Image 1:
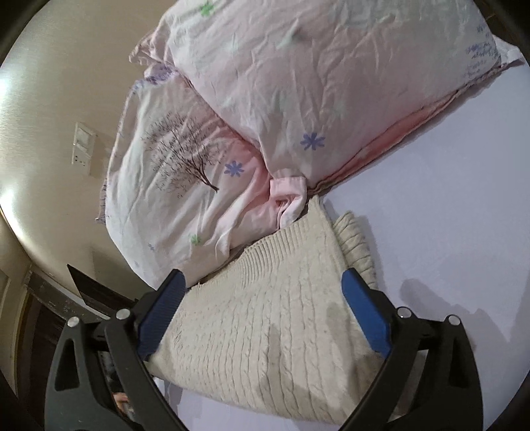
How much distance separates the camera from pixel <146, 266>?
37.7 centimetres

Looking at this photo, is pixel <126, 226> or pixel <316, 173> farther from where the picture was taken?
pixel <126, 226>

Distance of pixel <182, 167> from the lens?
25.7 centimetres

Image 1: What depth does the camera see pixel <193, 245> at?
31.1 centimetres

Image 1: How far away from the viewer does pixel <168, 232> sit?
31.0 centimetres

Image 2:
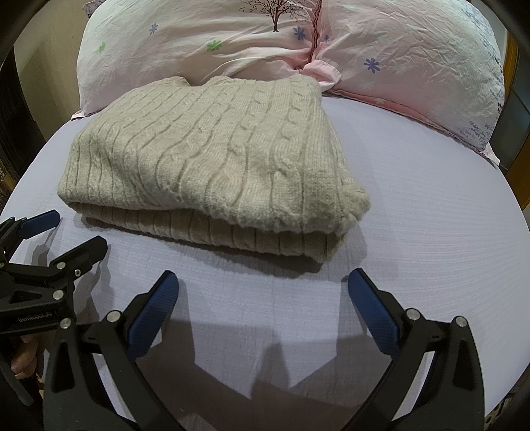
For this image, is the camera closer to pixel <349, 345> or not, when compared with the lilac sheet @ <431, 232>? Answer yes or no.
yes

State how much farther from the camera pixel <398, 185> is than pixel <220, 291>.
4.7 centimetres

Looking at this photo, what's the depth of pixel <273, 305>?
10.3 centimetres

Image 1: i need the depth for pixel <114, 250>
68.3 centimetres

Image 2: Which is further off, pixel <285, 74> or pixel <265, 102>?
pixel <285, 74>

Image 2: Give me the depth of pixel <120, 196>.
10.4 centimetres

